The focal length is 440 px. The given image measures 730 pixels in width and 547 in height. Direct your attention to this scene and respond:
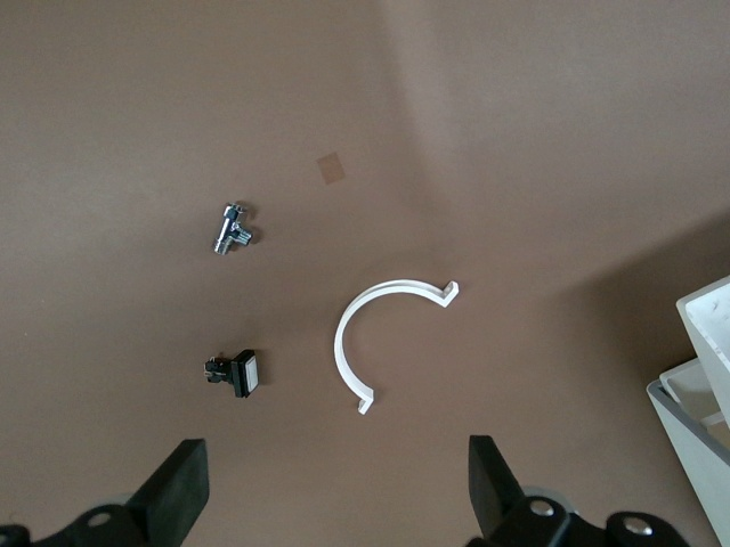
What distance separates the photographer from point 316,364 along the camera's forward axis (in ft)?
1.817

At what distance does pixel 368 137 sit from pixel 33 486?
0.669 m

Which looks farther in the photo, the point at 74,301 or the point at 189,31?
the point at 74,301

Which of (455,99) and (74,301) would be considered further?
(74,301)

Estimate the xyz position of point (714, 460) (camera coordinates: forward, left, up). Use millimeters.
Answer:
(445, -350, -185)

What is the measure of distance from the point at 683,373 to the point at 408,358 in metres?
0.328

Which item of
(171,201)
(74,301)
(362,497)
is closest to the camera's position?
(171,201)

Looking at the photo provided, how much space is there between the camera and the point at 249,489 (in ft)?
2.010

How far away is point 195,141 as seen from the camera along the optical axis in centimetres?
48.3

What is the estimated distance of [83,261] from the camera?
1.729 ft

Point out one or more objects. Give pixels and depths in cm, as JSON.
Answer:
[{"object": "small black switch", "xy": [235, 373], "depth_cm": 52.9}]

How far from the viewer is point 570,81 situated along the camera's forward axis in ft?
1.483

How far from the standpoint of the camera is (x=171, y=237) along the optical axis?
515 millimetres

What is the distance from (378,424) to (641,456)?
34.9 cm

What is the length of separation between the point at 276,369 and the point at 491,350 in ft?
0.878

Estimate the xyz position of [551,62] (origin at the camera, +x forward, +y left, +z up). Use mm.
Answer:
(448, -187, 221)

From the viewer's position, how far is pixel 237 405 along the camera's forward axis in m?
0.575

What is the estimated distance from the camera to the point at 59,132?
0.485 metres
